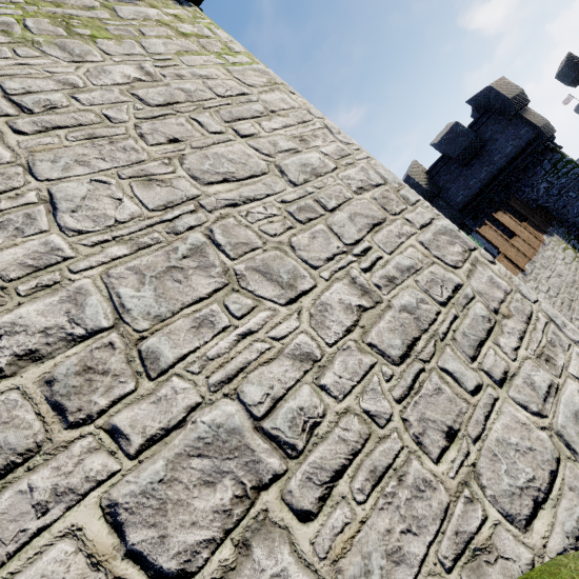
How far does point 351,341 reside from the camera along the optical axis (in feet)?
8.82

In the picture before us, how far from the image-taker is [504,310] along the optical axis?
3554mm

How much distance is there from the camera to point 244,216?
3093 millimetres

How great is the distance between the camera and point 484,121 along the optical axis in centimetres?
1578

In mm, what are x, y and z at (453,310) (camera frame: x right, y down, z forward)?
(1606, 192, 3291)

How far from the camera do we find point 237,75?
4619 mm

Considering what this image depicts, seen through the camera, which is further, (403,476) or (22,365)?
(403,476)

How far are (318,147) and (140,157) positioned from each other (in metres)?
2.16

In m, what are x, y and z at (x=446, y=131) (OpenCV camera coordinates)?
(7.80, -7.87, 16.18)

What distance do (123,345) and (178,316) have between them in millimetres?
381

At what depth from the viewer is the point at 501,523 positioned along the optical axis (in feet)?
7.42

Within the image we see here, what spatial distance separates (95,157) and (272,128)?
82.1 inches

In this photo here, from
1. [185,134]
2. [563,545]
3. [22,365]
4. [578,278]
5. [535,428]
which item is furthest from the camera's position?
[578,278]

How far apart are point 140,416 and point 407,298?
2399 mm

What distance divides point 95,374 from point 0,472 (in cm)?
55

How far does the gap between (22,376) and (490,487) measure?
9.87 feet

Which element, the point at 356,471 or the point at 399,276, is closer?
the point at 356,471

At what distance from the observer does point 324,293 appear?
288 cm

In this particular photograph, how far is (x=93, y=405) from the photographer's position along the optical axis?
1.89 m

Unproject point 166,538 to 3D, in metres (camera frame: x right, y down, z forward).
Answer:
(-0.59, 1.19, 1.69)

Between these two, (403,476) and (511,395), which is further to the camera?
(511,395)

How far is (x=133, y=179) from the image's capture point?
2906mm

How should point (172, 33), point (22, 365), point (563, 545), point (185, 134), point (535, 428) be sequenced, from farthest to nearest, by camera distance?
1. point (172, 33)
2. point (185, 134)
3. point (535, 428)
4. point (563, 545)
5. point (22, 365)
